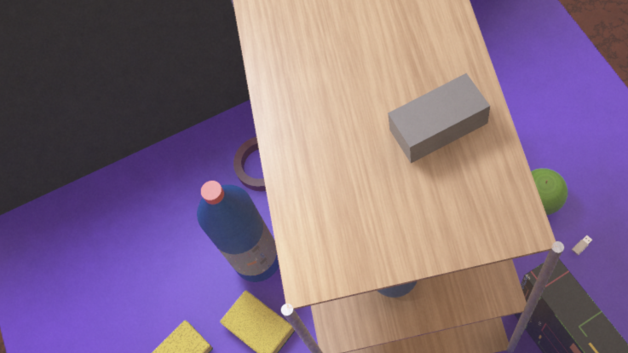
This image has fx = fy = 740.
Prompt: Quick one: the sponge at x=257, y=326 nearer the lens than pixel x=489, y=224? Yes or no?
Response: No.

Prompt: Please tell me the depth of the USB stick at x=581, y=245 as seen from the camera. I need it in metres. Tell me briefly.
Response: The USB stick at x=581, y=245 sits 1.26 metres from the camera.

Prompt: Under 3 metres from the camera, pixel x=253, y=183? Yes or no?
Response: Yes.

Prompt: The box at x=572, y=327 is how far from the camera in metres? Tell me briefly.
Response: The camera is separated from the box at x=572, y=327 by 1.01 metres.

